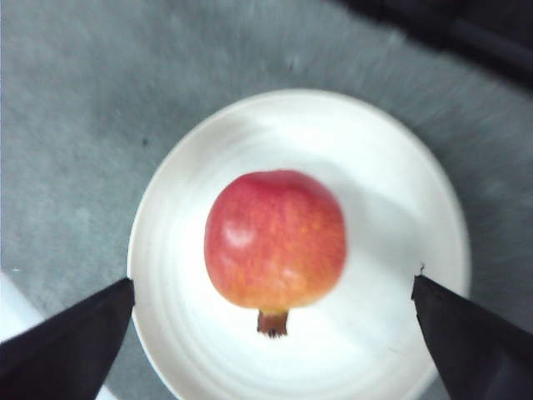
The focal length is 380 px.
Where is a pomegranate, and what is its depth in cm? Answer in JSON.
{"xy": [275, 246], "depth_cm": 18.4}
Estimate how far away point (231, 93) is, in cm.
27.5
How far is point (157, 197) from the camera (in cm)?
25.2
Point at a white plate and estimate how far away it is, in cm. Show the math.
Position in the image: (352, 345)
Opposite edges: (130, 244), (467, 244)
Span in the image = 467 − 130 = 337 px
Real span ≈ 20.1 cm
Depth = focal length × real span ÷ span in the image = 380 × 20.1 ÷ 337 = 22.7 cm
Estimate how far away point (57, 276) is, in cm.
29.3
